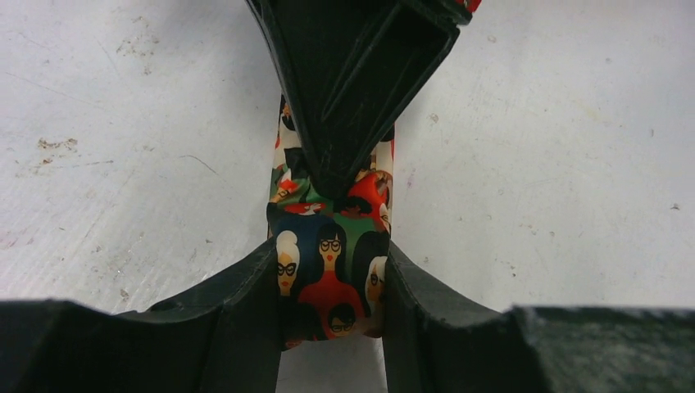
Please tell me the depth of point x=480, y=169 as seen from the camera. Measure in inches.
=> roughly 7.6 inches
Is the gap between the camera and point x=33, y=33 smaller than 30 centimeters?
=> yes
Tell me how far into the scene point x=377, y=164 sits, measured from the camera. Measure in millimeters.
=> roughly 151 millimeters
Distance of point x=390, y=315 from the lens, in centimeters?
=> roughly 9.1 centimeters
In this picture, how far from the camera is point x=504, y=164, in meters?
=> roughly 0.197 meters
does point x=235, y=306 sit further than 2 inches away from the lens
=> yes
